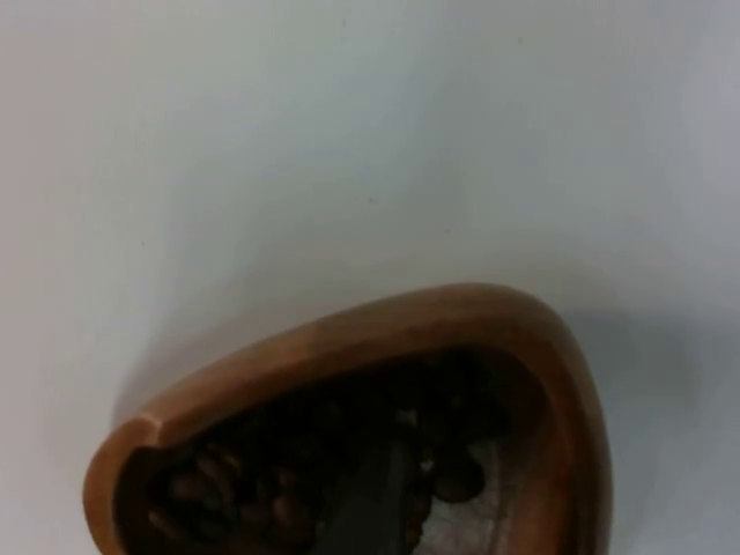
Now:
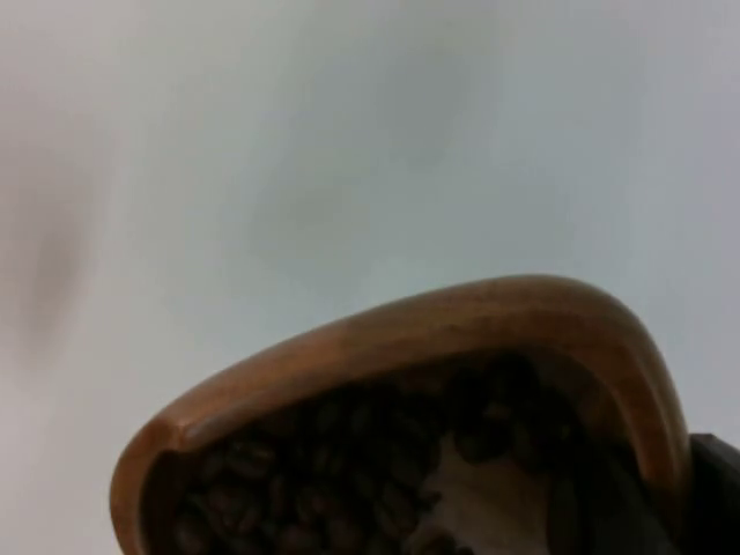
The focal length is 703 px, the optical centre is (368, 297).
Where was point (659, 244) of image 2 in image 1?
out of view
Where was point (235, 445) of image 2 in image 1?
moved
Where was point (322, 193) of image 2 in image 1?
[299, 66]
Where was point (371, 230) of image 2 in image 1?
[438, 155]
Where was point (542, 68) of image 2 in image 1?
out of view
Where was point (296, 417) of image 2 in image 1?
moved
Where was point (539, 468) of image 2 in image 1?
moved
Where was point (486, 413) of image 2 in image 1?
moved
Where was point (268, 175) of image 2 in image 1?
[154, 28]
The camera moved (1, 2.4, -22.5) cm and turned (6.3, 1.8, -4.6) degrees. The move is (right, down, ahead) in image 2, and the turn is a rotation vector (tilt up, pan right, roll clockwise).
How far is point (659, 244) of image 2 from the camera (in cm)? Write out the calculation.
Same point in image 1: out of view, so can't triangulate
Estimated depth ≈ 36.9 cm
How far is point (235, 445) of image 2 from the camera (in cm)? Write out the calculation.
Same point in image 1: it moved, so can't triangulate
Estimated depth ≈ 12.9 cm
